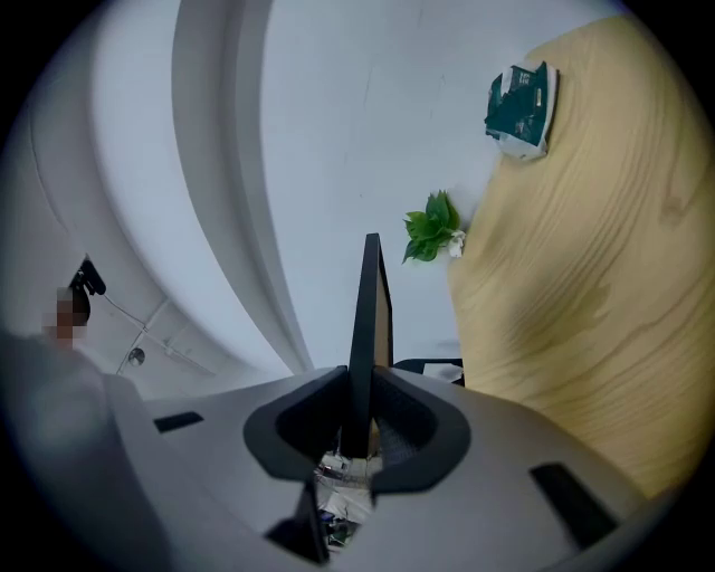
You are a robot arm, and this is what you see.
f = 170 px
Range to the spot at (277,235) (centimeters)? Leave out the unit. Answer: 58.0
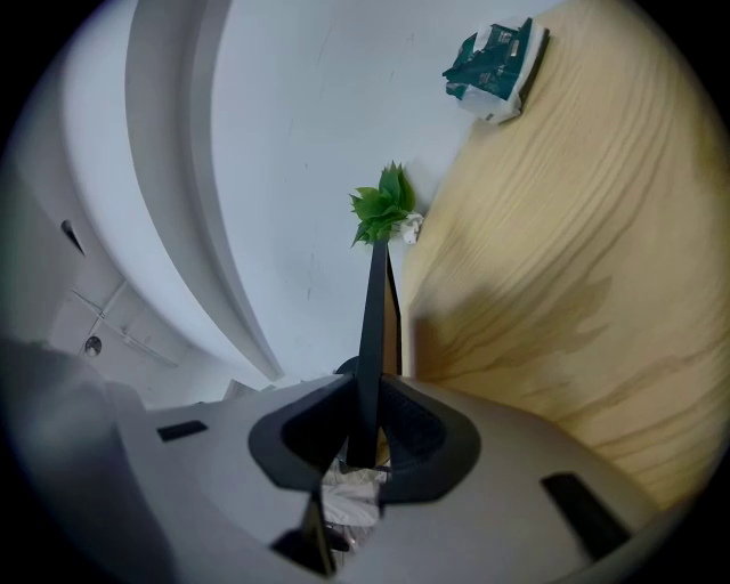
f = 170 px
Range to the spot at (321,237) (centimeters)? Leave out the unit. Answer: 47.8
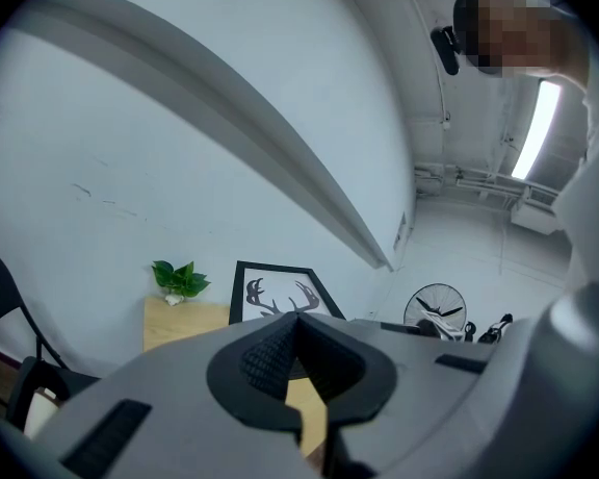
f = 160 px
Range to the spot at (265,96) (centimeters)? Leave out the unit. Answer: 38.5
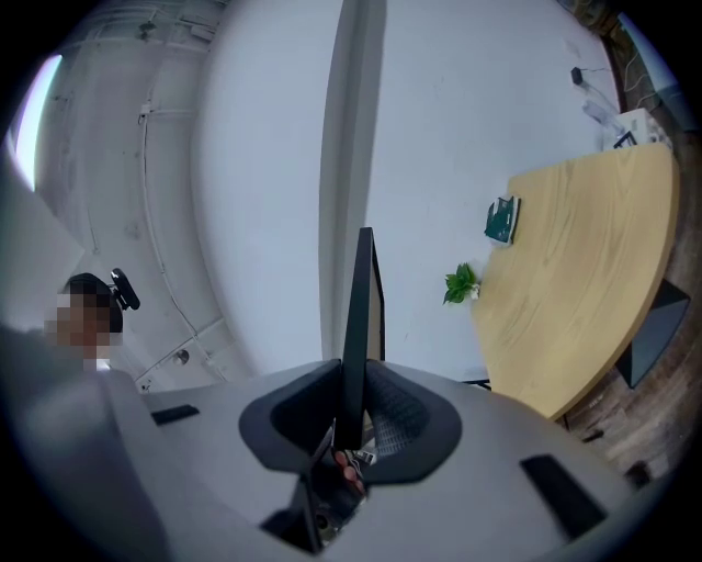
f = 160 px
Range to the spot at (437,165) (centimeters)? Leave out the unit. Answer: 55.8
